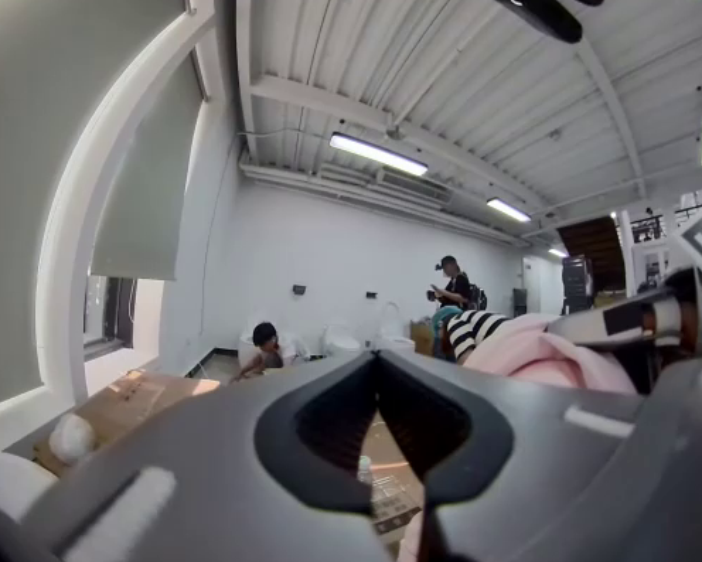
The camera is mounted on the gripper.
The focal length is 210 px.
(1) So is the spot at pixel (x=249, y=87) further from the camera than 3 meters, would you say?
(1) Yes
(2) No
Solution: (2)
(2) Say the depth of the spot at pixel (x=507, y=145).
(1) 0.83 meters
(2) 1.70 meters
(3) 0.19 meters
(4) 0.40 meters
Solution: (2)
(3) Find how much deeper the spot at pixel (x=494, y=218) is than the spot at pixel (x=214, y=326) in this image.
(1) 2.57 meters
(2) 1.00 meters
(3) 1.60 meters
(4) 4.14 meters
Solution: (2)
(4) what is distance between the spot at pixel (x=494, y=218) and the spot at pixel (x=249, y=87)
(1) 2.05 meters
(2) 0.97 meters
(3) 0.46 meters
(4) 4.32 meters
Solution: (4)
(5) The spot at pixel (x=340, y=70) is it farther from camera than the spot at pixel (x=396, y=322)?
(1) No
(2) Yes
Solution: (1)
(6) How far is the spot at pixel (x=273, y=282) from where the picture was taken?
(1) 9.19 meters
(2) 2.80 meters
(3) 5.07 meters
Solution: (2)
